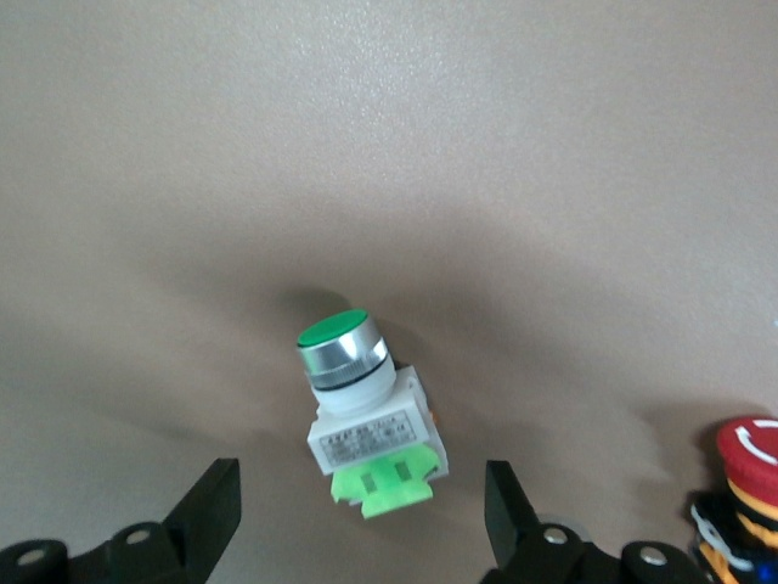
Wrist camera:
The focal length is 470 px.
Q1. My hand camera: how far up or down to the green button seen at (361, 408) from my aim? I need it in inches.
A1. up by 1.1 inches

